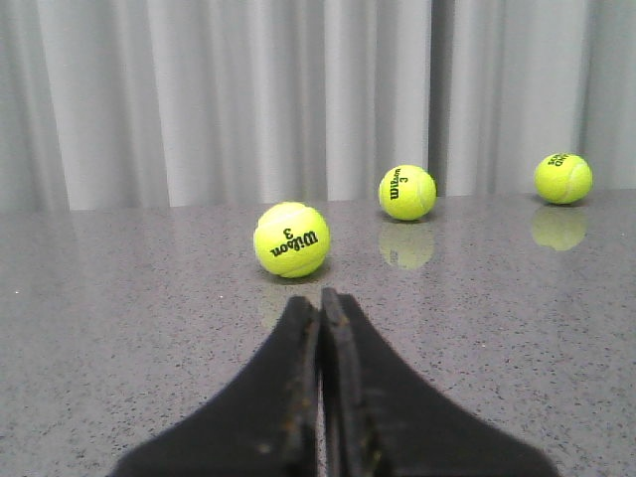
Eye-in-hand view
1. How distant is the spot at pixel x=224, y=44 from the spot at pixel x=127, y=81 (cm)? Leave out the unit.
14.7
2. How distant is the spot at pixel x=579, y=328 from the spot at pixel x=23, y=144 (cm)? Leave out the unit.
73.1
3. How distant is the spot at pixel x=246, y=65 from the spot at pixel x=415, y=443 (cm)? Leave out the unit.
67.1
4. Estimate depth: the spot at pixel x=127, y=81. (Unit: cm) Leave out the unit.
69.2
